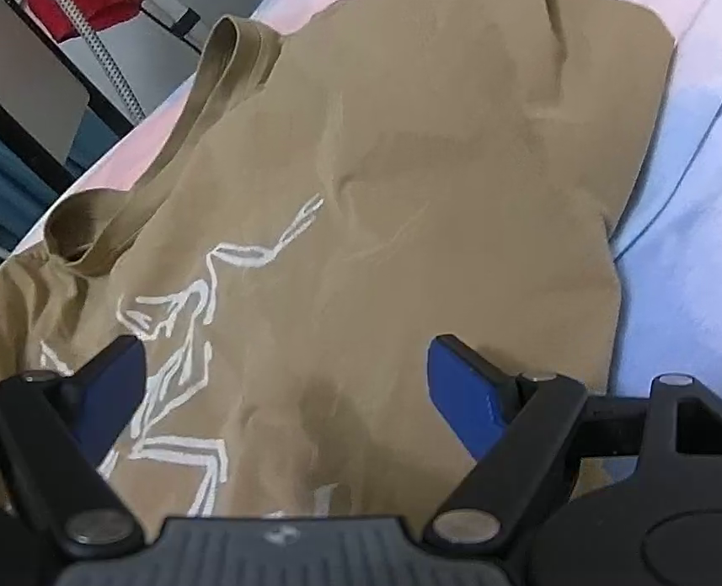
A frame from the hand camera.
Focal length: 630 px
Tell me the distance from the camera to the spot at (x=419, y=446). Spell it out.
nineteen centimetres
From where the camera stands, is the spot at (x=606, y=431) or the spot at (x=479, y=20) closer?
the spot at (x=606, y=431)
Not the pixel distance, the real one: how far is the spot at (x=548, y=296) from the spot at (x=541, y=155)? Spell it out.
five centimetres
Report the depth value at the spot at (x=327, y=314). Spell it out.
twenty-five centimetres
